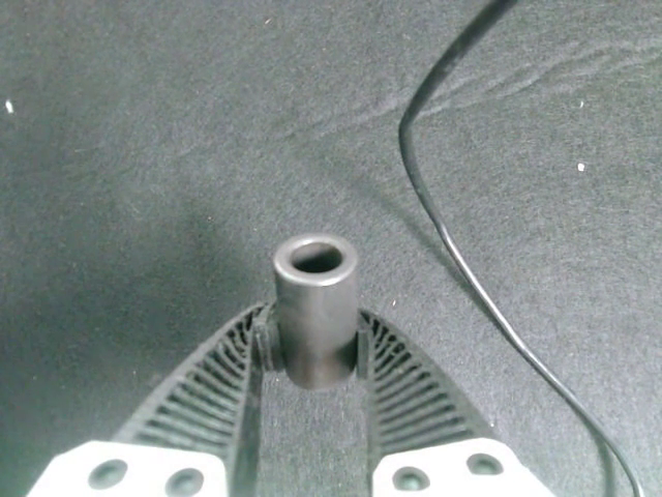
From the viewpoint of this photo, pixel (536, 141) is 20 cm away.
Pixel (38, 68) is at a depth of 21 cm.
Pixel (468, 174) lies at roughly 20 cm from the camera.
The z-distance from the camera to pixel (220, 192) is 20 cm.
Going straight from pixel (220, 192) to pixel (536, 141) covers 13 cm.
